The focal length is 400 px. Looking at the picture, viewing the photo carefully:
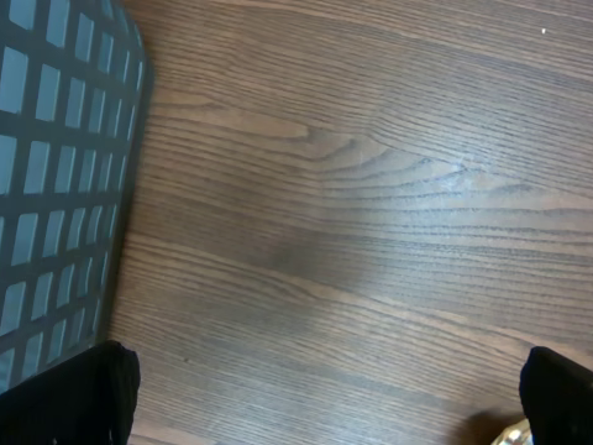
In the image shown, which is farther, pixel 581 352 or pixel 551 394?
pixel 581 352

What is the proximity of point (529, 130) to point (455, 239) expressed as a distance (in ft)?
0.345

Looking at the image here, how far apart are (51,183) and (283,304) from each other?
192 mm

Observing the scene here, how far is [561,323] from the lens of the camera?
1.036ft

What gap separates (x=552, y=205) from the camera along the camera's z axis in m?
0.311

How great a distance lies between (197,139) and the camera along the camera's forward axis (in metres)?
0.341

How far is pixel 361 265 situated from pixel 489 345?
127 millimetres

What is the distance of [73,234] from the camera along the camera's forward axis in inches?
10.13

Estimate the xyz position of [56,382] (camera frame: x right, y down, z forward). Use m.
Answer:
(-0.043, 0.029, 0.074)

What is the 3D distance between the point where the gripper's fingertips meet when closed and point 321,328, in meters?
0.251

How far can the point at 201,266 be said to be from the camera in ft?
1.142

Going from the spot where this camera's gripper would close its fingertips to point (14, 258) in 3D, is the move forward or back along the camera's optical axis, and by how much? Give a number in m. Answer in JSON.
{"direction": "forward", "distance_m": 0.112}

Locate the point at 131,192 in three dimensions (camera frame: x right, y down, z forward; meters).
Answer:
(-0.137, -0.025, 0.345)

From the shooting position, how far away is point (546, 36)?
0.993 feet

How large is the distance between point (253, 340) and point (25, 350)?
166mm

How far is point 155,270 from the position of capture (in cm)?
35.3

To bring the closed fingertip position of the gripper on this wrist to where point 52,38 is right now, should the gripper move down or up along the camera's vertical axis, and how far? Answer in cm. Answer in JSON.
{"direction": "up", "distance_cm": 12.4}

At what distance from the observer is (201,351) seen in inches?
13.91

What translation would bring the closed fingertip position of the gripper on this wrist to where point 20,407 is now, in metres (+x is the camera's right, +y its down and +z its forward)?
(-0.049, -0.005, -0.029)

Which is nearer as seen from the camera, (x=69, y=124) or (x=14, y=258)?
(x=14, y=258)

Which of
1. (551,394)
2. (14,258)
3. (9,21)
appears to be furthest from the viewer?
(14,258)

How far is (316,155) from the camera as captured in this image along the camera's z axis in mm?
330

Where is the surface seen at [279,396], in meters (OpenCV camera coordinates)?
(-0.014, 0.150, 0.348)

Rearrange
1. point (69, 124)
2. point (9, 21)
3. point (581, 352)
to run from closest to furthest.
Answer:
point (9, 21) → point (69, 124) → point (581, 352)

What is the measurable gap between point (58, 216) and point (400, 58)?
267 mm

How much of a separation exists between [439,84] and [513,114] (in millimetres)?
64

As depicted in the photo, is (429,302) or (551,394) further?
(429,302)
